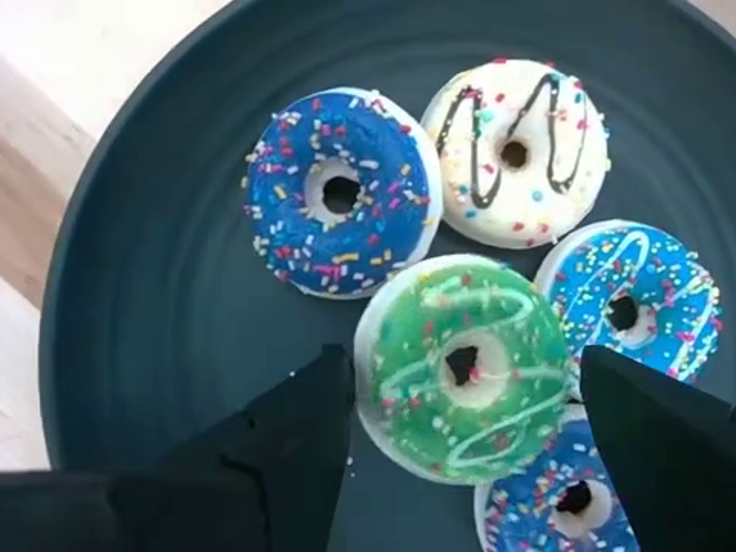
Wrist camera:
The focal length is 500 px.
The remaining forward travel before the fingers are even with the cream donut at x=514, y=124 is 0.029 metres.
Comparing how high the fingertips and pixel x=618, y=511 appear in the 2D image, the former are higher.
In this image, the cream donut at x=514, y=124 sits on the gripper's right.
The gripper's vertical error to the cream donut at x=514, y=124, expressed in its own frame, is 0.048 metres up.
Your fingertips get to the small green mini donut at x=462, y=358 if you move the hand 0.002 metres to the left, 0.001 metres up and 0.000 metres forward.
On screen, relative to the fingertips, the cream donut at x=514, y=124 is higher.
